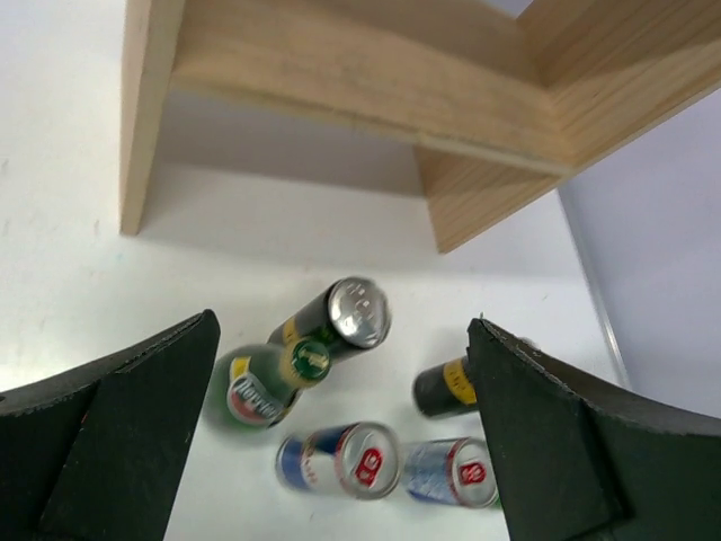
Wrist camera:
Q: Tell me how far it is between the point at column 653, row 249 and the point at column 25, row 407. Report lengths in cm. Leave out the unit.
A: 87.7
Q: Tell me how far it is between the point at column 159, row 514 and the point at column 549, row 500. Report lengths in cm. Leave out the unit.
A: 9.2
Q: Tell me how far it is between the point at column 713, row 371 and the point at column 370, row 143. Report lengths in cm. Leave out the unit.
A: 62.6
